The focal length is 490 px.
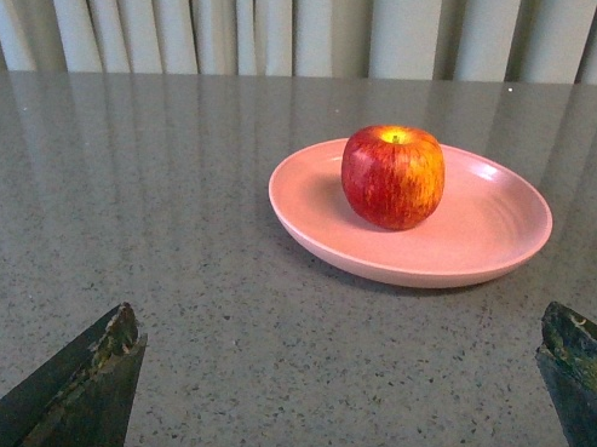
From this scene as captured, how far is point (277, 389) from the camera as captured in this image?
229 millimetres

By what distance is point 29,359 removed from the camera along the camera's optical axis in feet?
0.782

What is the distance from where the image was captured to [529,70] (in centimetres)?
72.1

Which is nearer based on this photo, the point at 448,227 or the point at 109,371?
the point at 109,371

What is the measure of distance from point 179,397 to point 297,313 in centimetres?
8.0

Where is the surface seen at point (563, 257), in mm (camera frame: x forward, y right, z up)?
(334, 182, -23)

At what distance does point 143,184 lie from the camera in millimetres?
404

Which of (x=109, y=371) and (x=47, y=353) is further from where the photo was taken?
(x=47, y=353)

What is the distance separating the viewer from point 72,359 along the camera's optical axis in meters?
0.079

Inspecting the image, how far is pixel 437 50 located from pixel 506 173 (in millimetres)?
408

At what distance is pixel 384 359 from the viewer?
24.7cm

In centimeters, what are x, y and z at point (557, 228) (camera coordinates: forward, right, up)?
(36.8, 19.6, -0.4)

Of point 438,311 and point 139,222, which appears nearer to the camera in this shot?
point 438,311

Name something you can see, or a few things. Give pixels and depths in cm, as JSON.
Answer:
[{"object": "plate", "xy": [482, 239], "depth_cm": 33.5}, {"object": "apple", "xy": [394, 178], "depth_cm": 31.0}]

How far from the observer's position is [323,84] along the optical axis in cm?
68.3

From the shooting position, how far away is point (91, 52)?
2.285ft

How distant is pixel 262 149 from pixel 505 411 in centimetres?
32.7

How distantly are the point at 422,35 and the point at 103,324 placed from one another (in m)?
0.696
